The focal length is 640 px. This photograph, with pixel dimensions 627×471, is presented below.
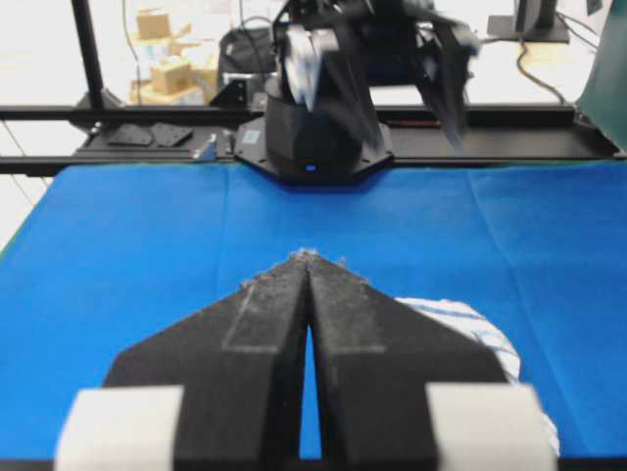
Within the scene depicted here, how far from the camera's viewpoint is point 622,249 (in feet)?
2.088

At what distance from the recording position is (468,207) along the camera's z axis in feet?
2.315

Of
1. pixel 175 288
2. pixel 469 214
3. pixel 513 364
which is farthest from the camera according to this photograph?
pixel 469 214

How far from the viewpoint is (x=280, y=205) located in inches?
28.08

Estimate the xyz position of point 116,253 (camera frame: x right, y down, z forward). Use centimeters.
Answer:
(-19.5, 0.8, 64.1)

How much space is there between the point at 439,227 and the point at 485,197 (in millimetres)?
87

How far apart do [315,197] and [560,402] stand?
1.162 ft

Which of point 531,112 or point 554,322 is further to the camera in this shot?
point 531,112

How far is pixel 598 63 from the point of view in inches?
34.14

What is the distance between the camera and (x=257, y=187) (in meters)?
0.745

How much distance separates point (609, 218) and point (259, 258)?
38.0 centimetres

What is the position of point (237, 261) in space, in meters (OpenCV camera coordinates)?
(-0.071, 0.016, 0.626)

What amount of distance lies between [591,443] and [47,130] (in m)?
0.843

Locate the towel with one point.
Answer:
(470, 330)

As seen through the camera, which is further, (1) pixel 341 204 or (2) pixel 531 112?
(2) pixel 531 112

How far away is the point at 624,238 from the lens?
651 mm

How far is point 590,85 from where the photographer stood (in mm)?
884

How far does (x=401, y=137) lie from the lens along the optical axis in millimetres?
869
